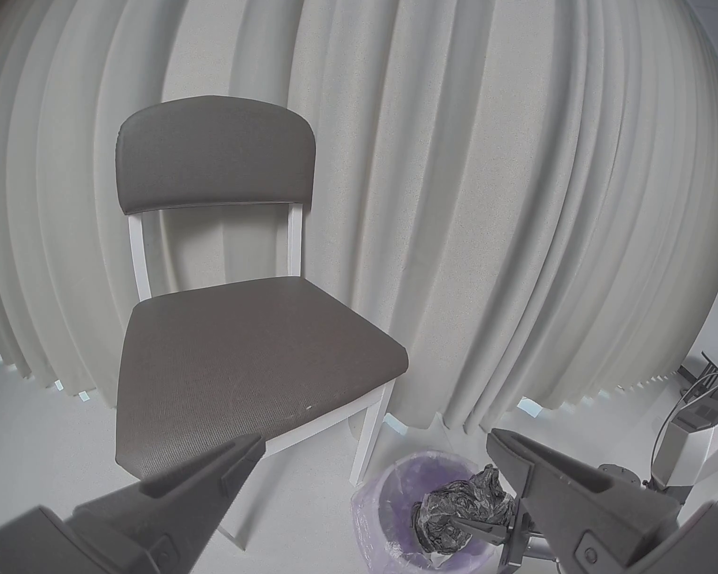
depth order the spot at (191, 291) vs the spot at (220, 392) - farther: The spot at (191, 291)
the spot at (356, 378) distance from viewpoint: 11.1in
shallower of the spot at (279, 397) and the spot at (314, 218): The spot at (279, 397)
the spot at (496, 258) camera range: 18.4in
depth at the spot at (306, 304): 17.4in
